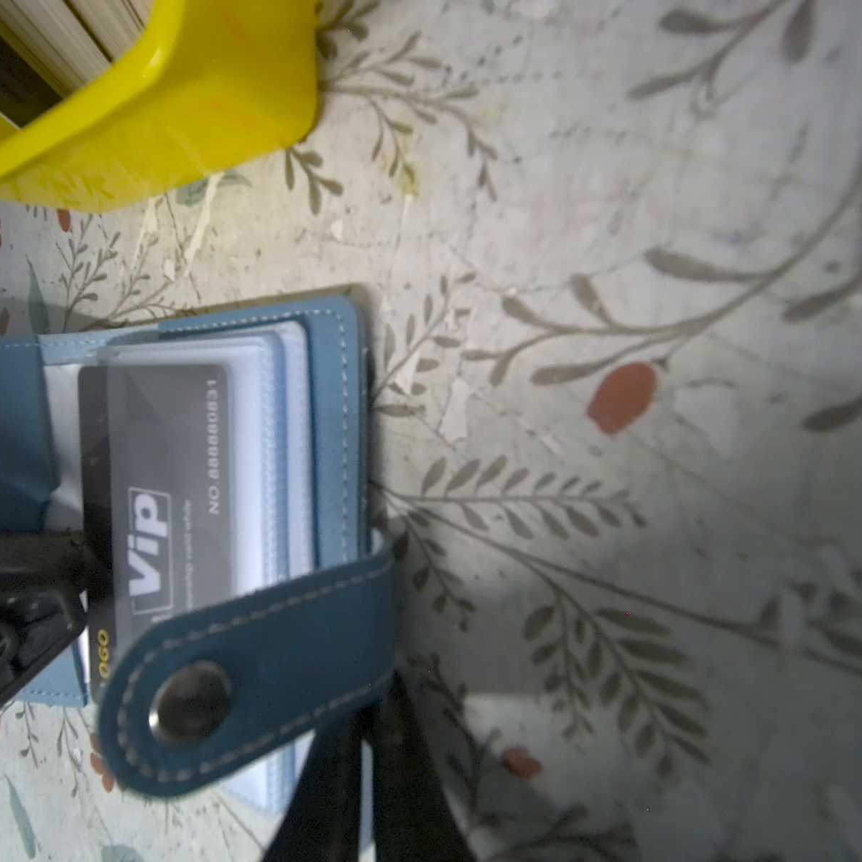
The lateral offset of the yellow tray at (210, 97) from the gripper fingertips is 1 inch left.
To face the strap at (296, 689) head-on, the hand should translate 0 inches left and 1 inch up.
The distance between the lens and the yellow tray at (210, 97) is 3 inches.
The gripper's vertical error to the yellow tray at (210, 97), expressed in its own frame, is 4 inches up.
